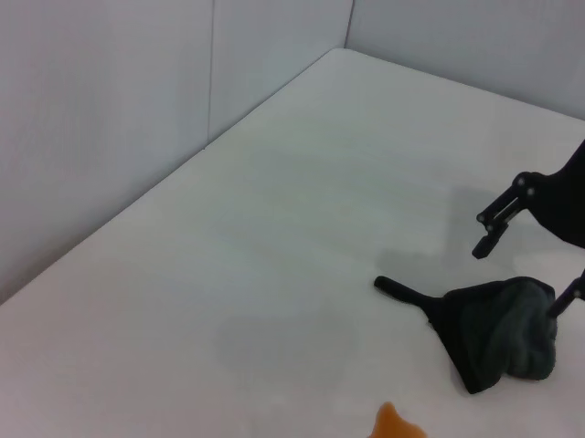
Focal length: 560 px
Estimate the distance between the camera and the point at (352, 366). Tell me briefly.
Looks like 0.422 m.
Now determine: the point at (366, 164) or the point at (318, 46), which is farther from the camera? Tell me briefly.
It's the point at (318, 46).
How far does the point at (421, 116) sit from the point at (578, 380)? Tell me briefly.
Around 0.412 m.
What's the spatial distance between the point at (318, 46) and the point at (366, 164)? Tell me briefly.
Just about 0.268 m.
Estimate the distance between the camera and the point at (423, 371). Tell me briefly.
Looks like 0.426 m.
